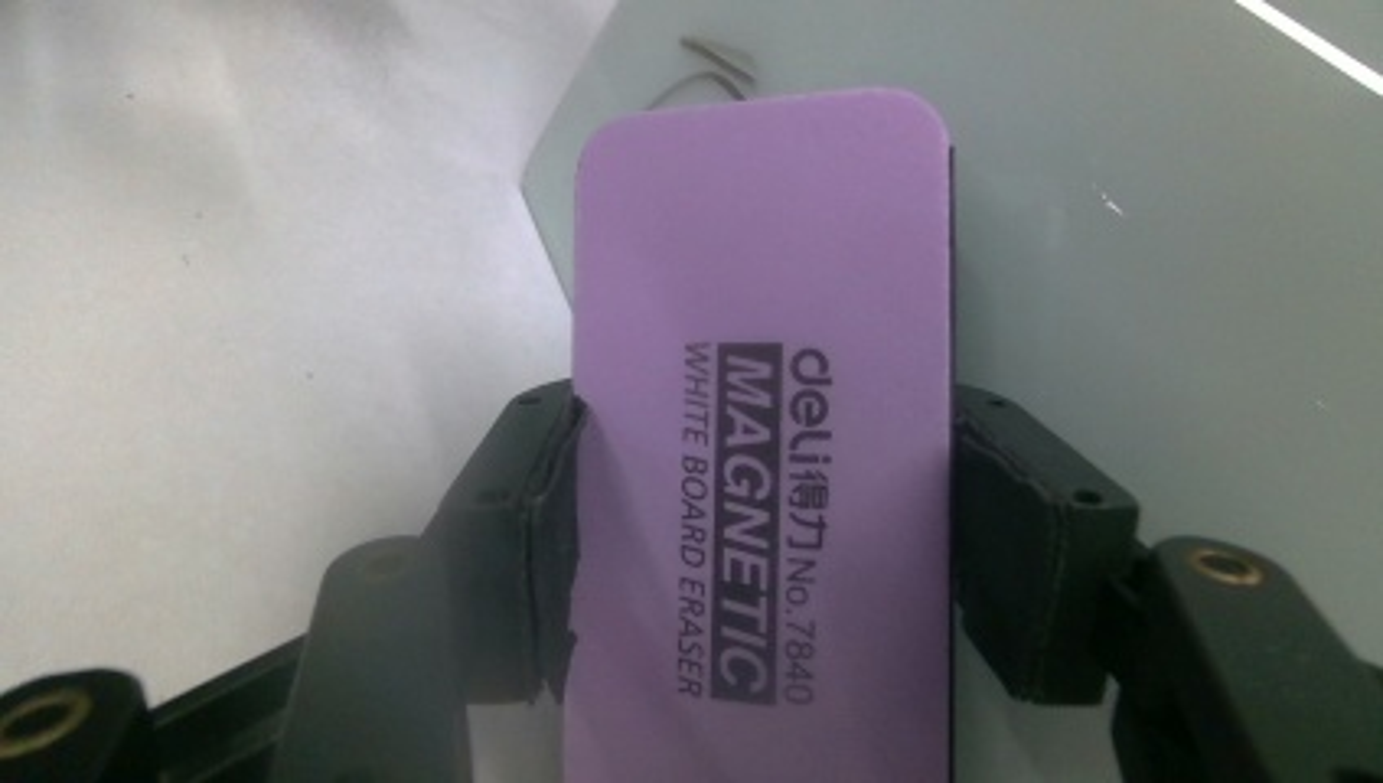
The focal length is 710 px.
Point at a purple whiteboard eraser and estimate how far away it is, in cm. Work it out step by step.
Location: (761, 598)
Opposite edges: (584, 435), (946, 439)
Apparent size = sqrt((946 - 584)**2 + (439 - 435)**2) = 362 px
Real size ~ 4.1 cm
Distance = focal length * real size / apparent size = 710 * 4.1 / 362 = 8.0 cm
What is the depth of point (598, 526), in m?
0.084
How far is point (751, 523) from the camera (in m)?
0.079
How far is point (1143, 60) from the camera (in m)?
0.088
